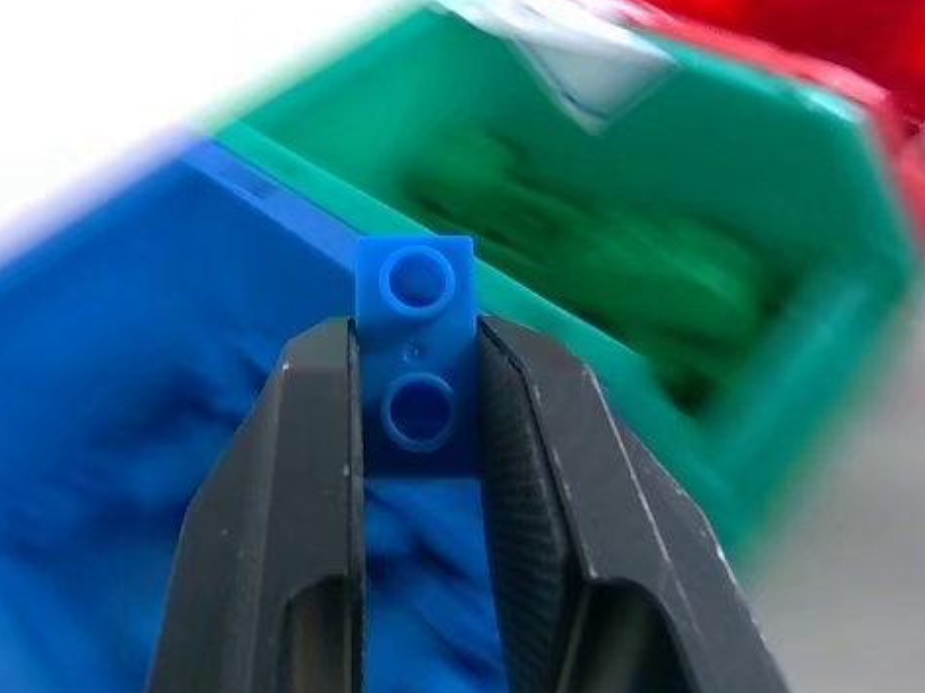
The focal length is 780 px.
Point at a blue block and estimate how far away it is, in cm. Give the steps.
Location: (413, 281)
Edges: (415, 238), (415, 476)
Size in pixels = 476 − 238 = 238 px
True size ≈ 2.8 cm
Distance = focal length × true size / size in pixels = 780 × 2.8 / 238 = 9.2 cm
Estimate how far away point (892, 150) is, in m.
0.206
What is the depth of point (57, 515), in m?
0.222
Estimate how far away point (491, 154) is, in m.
0.278
